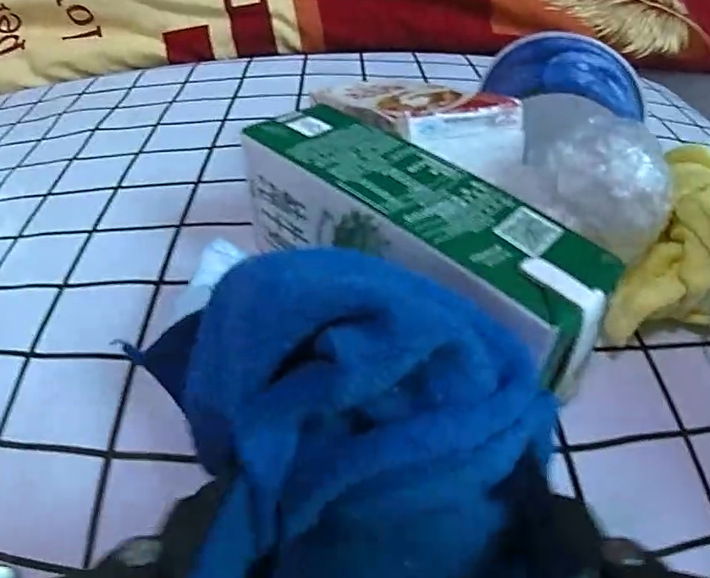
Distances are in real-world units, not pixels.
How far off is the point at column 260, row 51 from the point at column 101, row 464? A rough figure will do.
approximately 39 centimeters
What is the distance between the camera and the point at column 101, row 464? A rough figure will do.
approximately 13 centimeters
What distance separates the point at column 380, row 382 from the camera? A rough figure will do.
approximately 9 centimeters
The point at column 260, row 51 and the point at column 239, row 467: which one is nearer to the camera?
the point at column 239, row 467
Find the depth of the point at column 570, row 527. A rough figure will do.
approximately 8 centimeters
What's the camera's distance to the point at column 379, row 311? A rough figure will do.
approximately 9 centimeters
